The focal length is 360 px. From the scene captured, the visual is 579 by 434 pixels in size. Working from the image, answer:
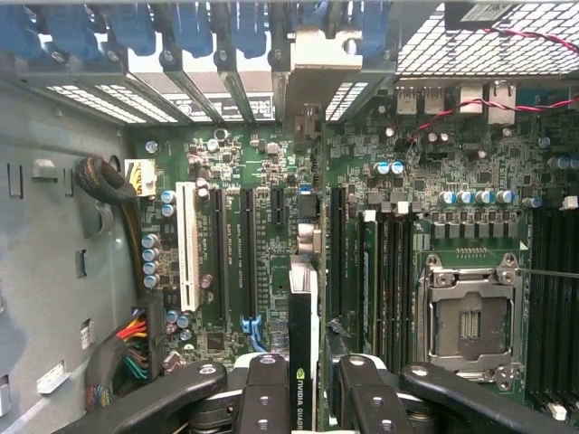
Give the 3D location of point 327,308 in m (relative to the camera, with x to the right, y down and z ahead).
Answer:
(0.027, 0.061, 0.248)

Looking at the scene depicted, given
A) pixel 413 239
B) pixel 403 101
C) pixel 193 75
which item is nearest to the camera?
pixel 193 75

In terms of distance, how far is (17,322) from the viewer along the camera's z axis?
0.465 ft

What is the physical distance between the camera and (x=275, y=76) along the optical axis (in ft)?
0.47

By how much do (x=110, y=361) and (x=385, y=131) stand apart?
0.705 feet

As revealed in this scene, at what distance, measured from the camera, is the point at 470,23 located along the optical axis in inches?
4.42

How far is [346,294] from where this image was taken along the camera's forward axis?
9.79 inches

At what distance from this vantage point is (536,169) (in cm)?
24.7

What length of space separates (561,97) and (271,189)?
201mm

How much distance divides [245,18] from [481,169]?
0.20m

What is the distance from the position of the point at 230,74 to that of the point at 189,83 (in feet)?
0.07

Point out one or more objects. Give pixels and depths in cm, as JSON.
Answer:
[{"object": "motherboard", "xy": [453, 144], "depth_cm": 24.3}, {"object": "empty processor socket", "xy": [470, 316], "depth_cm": 25.3}]

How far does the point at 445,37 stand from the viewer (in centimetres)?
15.0

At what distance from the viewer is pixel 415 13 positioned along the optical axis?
12.0cm

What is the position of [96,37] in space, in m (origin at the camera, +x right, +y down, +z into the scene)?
(-0.069, -0.066, 0.126)

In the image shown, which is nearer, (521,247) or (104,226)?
(104,226)

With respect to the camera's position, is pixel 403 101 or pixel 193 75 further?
pixel 403 101

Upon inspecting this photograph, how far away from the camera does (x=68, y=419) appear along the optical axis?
172mm
